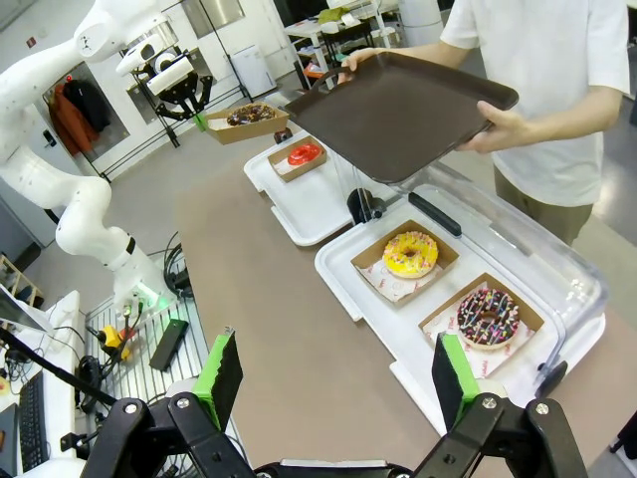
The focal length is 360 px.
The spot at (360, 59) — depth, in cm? 67 cm
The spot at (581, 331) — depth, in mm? 425 mm
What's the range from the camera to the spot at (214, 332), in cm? 68 cm
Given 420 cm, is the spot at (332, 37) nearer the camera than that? Yes
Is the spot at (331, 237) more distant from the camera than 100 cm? No
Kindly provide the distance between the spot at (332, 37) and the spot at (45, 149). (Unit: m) 3.28 m
